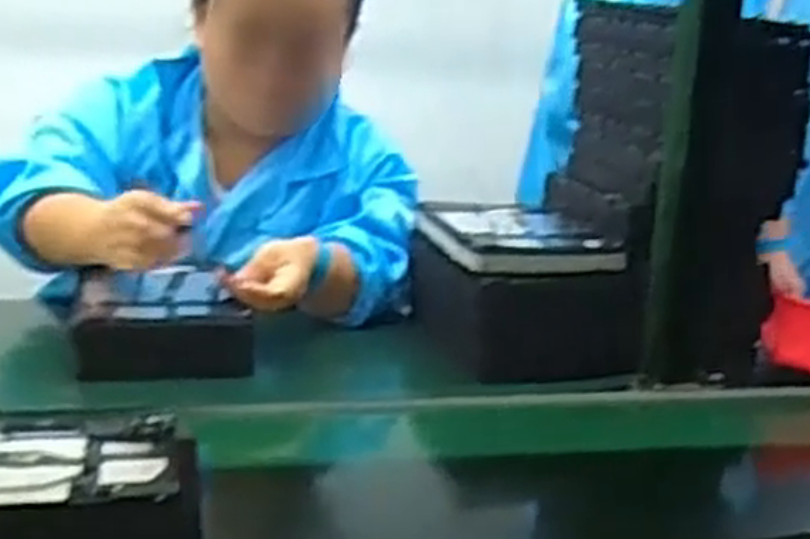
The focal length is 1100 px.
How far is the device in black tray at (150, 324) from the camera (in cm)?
108.9
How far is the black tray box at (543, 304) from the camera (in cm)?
116.8
